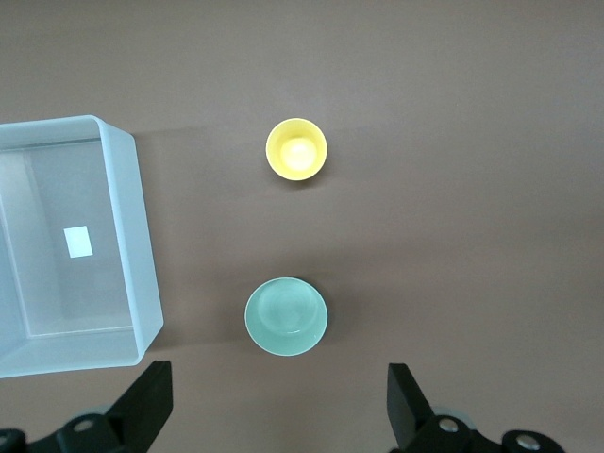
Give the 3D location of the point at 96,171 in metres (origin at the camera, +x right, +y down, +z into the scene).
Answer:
(-0.310, -0.088, 0.540)

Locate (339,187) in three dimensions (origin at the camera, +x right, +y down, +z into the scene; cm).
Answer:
(5.1, -6.4, 54.2)

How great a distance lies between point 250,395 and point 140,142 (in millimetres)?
431

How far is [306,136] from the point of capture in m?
0.52

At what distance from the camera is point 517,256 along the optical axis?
21.92 inches

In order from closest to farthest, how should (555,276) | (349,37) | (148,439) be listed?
(148,439) < (349,37) < (555,276)

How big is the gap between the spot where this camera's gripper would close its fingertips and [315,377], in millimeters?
460

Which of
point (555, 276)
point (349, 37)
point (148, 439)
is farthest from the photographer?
point (555, 276)

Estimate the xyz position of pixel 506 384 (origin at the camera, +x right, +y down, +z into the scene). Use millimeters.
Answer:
(327, 250, 589)

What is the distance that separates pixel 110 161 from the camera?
442 millimetres

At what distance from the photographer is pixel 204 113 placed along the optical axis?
527 mm

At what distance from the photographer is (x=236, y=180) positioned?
54.2 cm

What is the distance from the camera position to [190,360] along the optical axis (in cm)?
58.5

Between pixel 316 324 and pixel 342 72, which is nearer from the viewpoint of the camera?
pixel 342 72

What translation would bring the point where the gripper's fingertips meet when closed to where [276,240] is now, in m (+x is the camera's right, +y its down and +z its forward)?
(-0.032, -0.048, 0.391)

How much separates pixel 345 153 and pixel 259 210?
154 millimetres

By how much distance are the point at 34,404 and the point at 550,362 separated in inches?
33.18

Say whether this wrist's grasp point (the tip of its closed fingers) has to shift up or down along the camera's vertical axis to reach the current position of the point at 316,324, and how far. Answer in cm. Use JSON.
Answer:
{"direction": "down", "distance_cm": 8.1}

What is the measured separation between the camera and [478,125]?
52.8 cm

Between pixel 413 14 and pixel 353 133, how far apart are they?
182 mm

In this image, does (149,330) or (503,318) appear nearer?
(149,330)

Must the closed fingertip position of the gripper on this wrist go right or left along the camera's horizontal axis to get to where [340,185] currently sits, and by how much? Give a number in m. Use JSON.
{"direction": "right", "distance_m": 0.062}

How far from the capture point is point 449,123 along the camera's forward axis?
0.53m

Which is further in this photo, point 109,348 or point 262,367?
point 262,367

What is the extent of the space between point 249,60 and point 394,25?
210mm

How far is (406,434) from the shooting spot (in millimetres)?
119

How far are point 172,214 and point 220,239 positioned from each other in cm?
8.1
